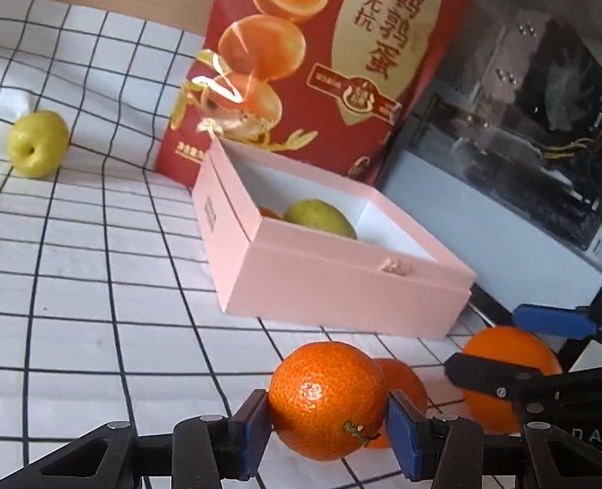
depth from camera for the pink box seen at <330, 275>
Roughly 0.270 m
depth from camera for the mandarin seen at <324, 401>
Roughly 0.119 m
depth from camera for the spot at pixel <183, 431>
Roughly 0.087 m
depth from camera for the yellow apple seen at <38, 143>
Roughly 0.301 m
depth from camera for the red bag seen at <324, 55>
Roughly 0.410 m
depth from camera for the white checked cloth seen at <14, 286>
Roughly 0.196 m
